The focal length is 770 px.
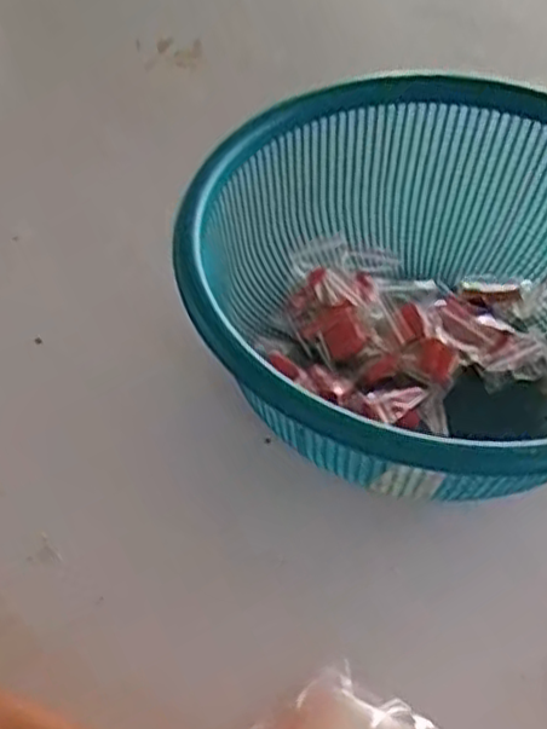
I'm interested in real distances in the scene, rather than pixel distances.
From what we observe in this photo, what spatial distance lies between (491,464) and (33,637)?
247 mm

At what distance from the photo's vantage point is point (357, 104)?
0.53 meters

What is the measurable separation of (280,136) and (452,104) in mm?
114

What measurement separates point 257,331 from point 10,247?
21.4 centimetres

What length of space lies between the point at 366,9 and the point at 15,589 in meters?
0.89

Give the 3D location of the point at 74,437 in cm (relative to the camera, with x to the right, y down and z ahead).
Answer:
(-15.1, 5.5, 57.9)

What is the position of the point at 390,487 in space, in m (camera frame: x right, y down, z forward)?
(0.061, 0.065, 0.405)

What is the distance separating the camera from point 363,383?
19.44 inches

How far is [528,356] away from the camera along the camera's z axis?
488 millimetres

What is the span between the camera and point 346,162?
0.55m

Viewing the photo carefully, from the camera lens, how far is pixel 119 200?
2.322 feet

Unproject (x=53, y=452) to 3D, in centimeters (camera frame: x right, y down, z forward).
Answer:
(-16.8, 6.7, 58.0)

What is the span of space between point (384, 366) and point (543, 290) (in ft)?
0.44

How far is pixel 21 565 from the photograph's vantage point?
40.9cm

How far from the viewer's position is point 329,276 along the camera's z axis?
0.54m

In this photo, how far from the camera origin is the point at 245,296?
1.663 feet

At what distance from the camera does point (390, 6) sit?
3.383ft

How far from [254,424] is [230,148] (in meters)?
0.16
